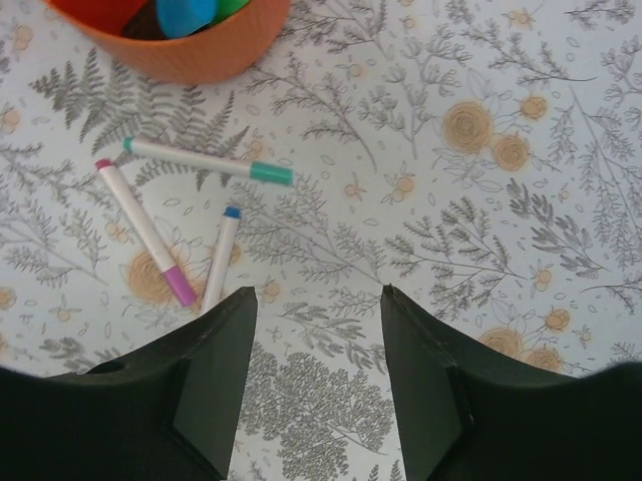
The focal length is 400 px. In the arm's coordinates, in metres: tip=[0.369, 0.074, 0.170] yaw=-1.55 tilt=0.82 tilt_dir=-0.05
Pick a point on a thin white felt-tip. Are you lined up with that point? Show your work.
Thin white felt-tip: at (231, 220)
Where the gripper would land, going straight down: (306, 258)
Offset right in the image ≈ -0.056 m
Offset up in the image ≈ 0.028 m
Image right, in the arm's axes = (cos(yaw), sin(yaw)) = (cos(-1.55), sin(-1.55)) = (0.021, -1.000)
Image up, in the arm's axes = (-sin(yaw), cos(yaw)) = (1.000, 0.021)
Move = offset right × image right + offset up × image up = -0.056 × (0.021, -1.000) + 0.028 × (1.000, 0.021) = (0.027, 0.057) m
Target = tip + move = (0.369, 0.074) + (0.027, 0.057) = (0.396, 0.131) m
Length of the move = √(0.027² + 0.057²) = 0.063 m
Lined up (within 0.02 m)? 0.063 ≥ 0.02, so no
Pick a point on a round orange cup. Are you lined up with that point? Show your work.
Round orange cup: at (213, 55)
Where the gripper would land, going straight down: (306, 258)
Offset right in the image ≈ -0.054 m
Offset up in the image ≈ 0.122 m
Image right, in the arm's axes = (cos(yaw), sin(yaw)) = (cos(-1.55), sin(-1.55)) = (0.021, -1.000)
Image up, in the arm's axes = (-sin(yaw), cos(yaw)) = (1.000, 0.021)
Move = offset right × image right + offset up × image up = -0.054 × (0.021, -1.000) + 0.122 × (1.000, 0.021) = (0.121, 0.057) m
Target = tip + move = (0.369, 0.074) + (0.121, 0.057) = (0.490, 0.131) m
Length of the move = √(0.121² + 0.057²) = 0.134 m
Lined up (within 0.02 m)? 0.134 ≥ 0.02, so no
